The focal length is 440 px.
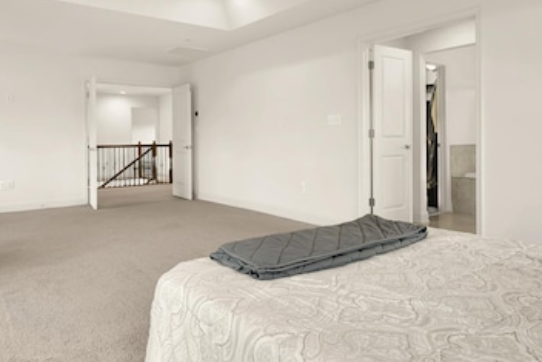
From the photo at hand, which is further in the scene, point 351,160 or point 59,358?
point 351,160

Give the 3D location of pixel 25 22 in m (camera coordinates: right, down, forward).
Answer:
(-2.93, -1.91, 5.22)

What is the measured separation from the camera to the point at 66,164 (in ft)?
24.1

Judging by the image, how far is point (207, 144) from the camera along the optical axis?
760 cm

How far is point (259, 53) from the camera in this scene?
6.17 metres

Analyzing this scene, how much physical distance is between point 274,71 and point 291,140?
1.01 metres

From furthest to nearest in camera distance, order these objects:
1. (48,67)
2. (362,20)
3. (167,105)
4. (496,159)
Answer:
(167,105) > (48,67) > (362,20) > (496,159)

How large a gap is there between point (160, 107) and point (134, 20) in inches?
330

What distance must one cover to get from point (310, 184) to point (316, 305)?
4.18 m

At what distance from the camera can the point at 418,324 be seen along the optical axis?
1.22m

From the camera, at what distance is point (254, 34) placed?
227 inches

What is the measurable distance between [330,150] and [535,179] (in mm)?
2328

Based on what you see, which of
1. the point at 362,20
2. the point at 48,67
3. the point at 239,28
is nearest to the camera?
the point at 362,20

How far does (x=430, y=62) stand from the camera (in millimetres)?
5856

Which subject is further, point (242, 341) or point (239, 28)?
point (239, 28)

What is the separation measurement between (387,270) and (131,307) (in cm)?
189

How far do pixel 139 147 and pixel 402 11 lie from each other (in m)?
8.77

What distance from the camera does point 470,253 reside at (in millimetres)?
1897

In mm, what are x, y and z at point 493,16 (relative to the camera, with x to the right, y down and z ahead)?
(1829, -1356, 3421)

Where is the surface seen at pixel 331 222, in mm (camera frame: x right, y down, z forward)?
(725, 469, 5220)

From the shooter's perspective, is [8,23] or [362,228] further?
[8,23]

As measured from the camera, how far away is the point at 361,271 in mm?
1692

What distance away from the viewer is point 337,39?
4927 millimetres
